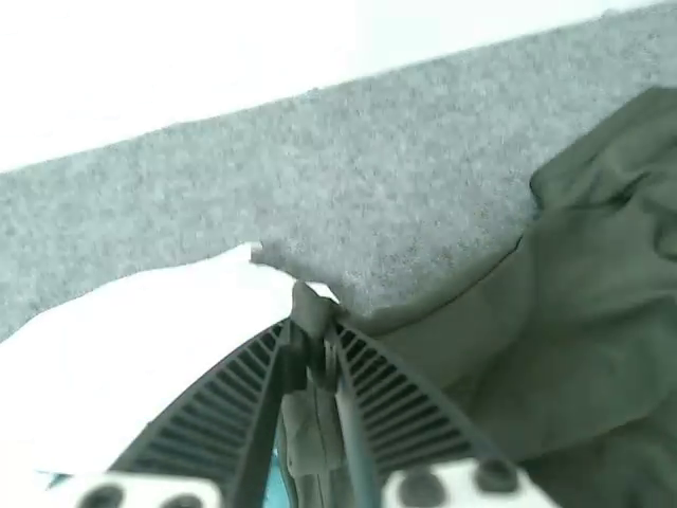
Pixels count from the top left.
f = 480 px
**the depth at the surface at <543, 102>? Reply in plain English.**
The surface at <543, 102> is at a depth of 31.2 centimetres.

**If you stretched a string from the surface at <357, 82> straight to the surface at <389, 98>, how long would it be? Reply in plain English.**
distance from the surface at <357, 82> to the surface at <389, 98> is roughly 3.0 centimetres

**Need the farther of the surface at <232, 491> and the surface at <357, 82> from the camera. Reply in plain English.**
Of the surface at <232, 491> and the surface at <357, 82>, the one sitting further away is the surface at <357, 82>.

